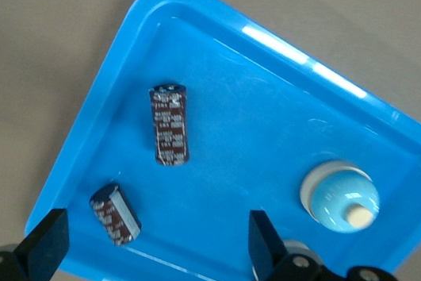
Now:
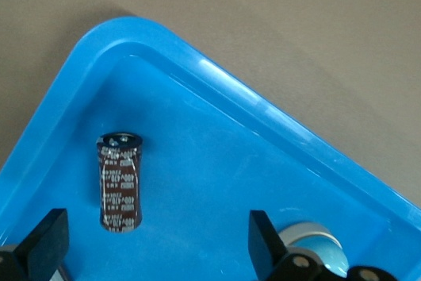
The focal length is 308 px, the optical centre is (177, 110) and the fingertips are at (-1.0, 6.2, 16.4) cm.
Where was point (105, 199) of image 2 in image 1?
[158, 137]
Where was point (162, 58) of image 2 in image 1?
[199, 15]
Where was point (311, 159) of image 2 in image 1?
[339, 99]
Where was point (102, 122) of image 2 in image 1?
[152, 76]
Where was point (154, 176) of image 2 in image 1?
[198, 121]
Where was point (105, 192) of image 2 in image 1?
[158, 131]
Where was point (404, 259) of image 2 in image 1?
out of view
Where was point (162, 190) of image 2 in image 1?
[205, 133]
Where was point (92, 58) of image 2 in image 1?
[141, 20]
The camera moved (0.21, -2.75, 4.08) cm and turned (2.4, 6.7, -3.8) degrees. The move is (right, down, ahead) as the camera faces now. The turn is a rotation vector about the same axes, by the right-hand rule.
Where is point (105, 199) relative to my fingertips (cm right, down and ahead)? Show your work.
Same point in image 1: (158, 137)
Lens distortion: small
Corrected for the turn = (158, 137) rotated by (-2.4, -6.7, 3.8) degrees = (119, 148)
Shift in y = 148 - 199 = -51 px
Pixels from centre = 148 - 110 = 38 px
Depth = (focal length * move down - pixels from centre * move ahead) / shift = (308 * (-2.75) - 38 * 4.08) / (-51) = (-847 - 155.04) / (-51) = -1002.04 / (-51) = 19.6 cm
Right of the camera = (x - centre x) * depth / focal length = (105 - 177) * 19.6 / 308 = -4.6 cm
Down from the camera = (y - centre y) * depth / focal length = (199 - 110) * 19.6 / 308 = 5.7 cm
From the fingertips = (right, down, depth) - fingertips = (-4.6, 5.7, 19.6) - (-1.0, 6.2, 16.4) = (-3.6, -0.5, 3.2) cm
Between the fingers? no
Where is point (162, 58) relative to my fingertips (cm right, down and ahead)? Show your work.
Same point in image 1: (199, 15)
Lens distortion: small
Corrected for the turn = (199, 15) rotated by (-2.4, -6.7, 3.8) degrees = (169, 30)
Shift in y = 30 - 58 = -28 px
Pixels from centre = 30 - 110 = -80 px
Depth = (focal length * move down - pixels from centre * move ahead) / shift = (308 * (-2.75) - (-80) * 4.08) / (-28) = (-847 - (-326.4)) / (-28) = -520.6 / (-28) = 18.6 cm
Right of the camera = (x - centre x) * depth / focal length = (162 - 177) * 18.6 / 308 = -0.9 cm
Down from the camera = (y - centre y) * depth / focal length = (58 - 110) * 18.6 / 308 = -3.1 cm
From the fingertips = (right, down, depth) - fingertips = (-0.9, -3.1, 18.6) - (-1.0, 6.2, 16.4) = (0.1, -9.3, 2.2) cm
Between the fingers? no
